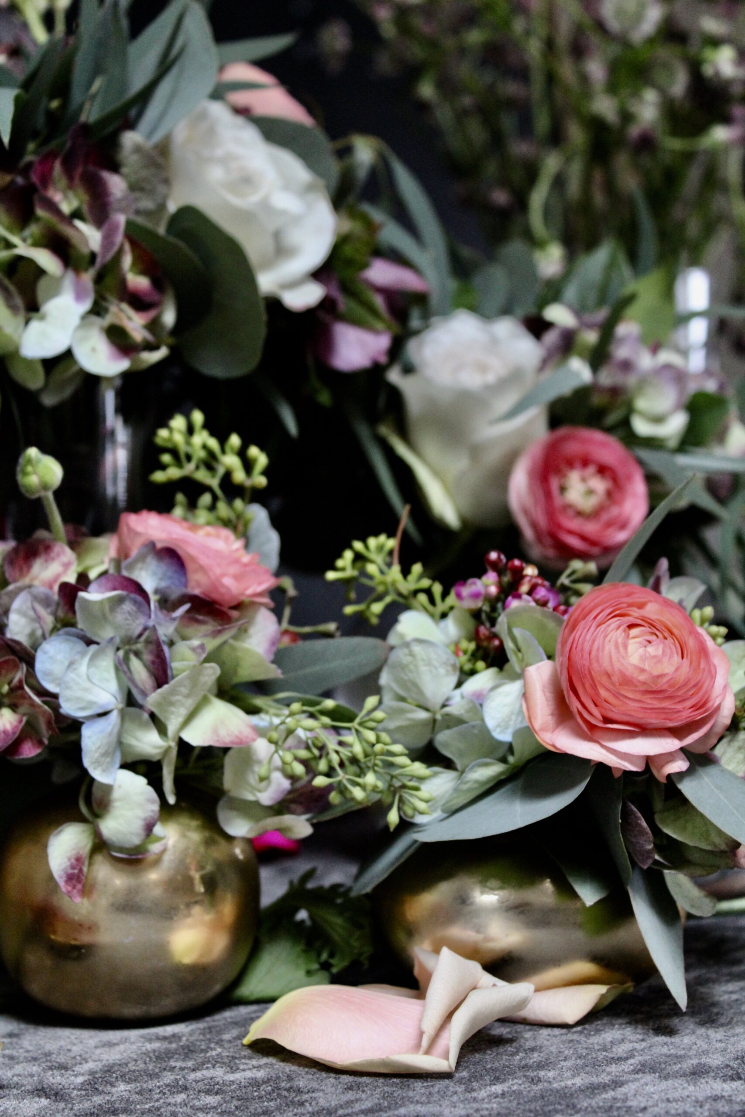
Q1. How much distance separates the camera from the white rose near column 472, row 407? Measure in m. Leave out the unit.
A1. 0.769

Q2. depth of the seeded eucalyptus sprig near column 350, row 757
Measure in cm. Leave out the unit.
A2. 55.4

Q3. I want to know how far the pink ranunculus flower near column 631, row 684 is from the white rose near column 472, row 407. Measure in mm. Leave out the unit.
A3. 271

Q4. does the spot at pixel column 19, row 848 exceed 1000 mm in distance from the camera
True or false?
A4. false

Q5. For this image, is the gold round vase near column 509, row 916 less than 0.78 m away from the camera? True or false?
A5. true

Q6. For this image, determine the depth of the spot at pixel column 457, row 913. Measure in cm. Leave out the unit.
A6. 56.0

